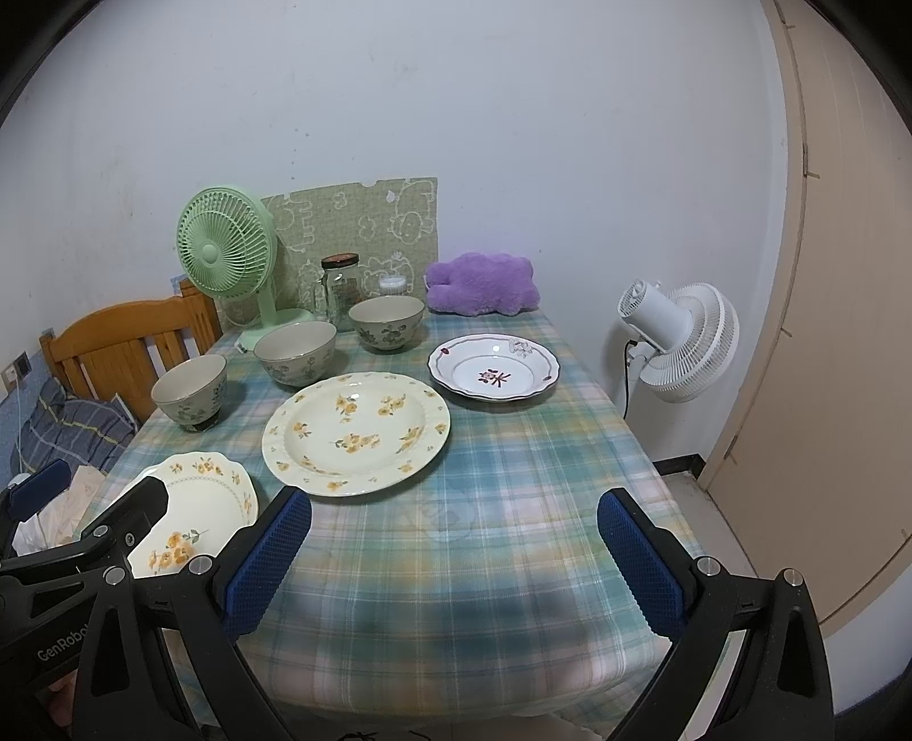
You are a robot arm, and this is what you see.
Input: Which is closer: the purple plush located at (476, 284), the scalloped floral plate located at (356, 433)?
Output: the scalloped floral plate
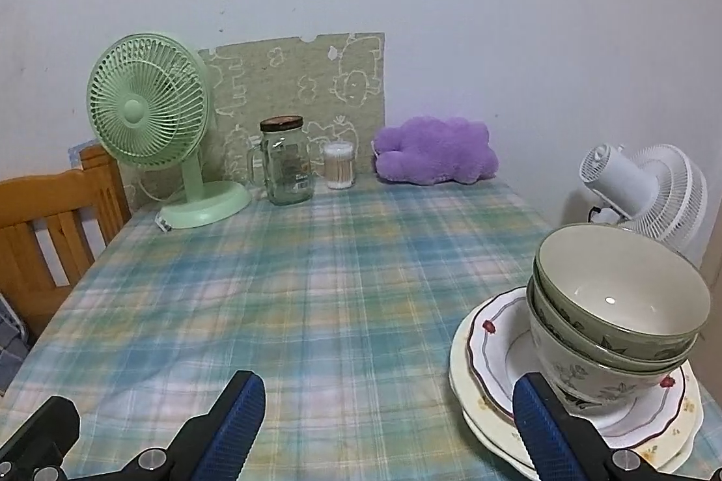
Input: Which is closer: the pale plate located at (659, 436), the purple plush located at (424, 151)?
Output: the pale plate
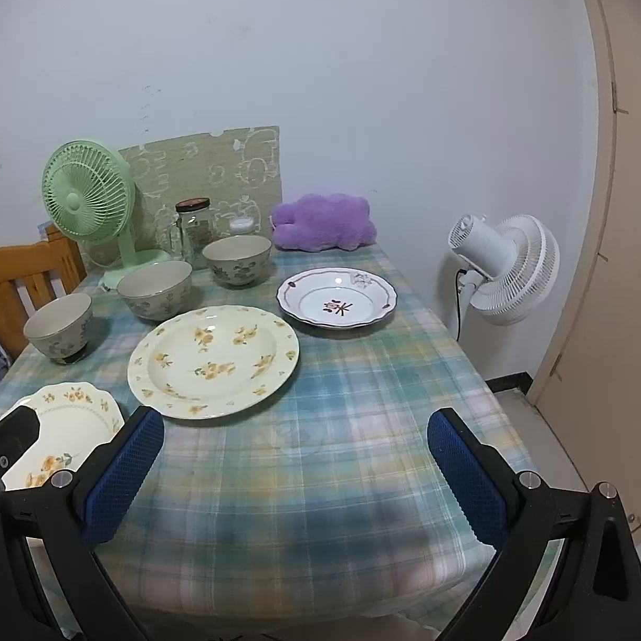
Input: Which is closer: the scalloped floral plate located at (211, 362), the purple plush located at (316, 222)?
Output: the scalloped floral plate
